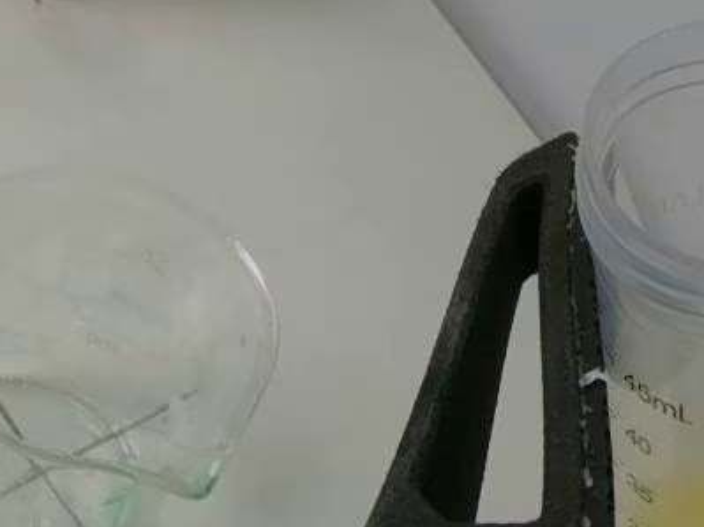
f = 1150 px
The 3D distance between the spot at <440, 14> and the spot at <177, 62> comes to 14.1 cm.
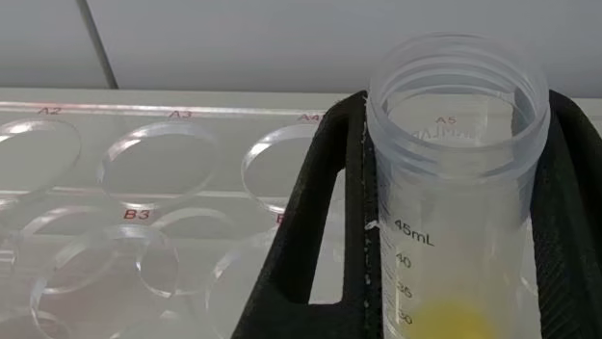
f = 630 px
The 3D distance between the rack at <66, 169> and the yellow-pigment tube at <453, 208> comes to 19.6 cm.
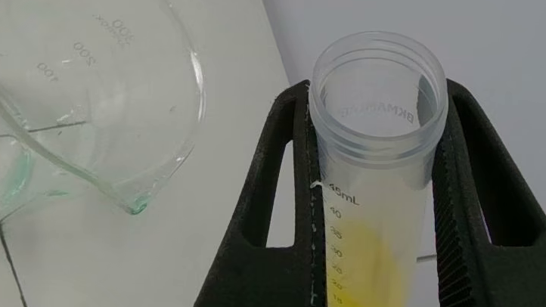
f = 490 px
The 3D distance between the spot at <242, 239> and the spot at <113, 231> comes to 19.0 cm.
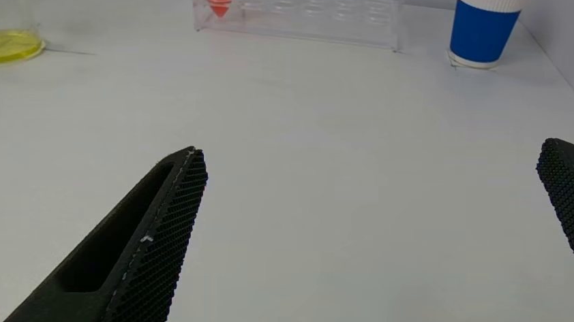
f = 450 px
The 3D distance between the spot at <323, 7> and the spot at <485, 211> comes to 35.5 cm.
